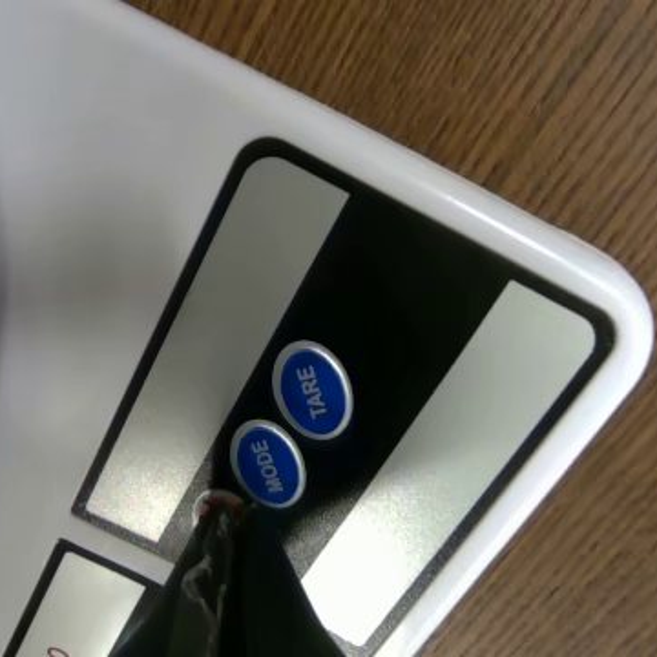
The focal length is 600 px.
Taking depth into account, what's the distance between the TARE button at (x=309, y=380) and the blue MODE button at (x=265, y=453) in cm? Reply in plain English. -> Going straight from the TARE button at (x=309, y=380) to the blue MODE button at (x=265, y=453) covers 1.4 centimeters.
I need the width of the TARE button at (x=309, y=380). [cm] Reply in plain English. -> To fit around the TARE button at (x=309, y=380), the fingers should spread 1.1 centimeters.
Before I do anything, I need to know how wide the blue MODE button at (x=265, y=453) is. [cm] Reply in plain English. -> The blue MODE button at (x=265, y=453) is roughly 1.4 centimeters across.
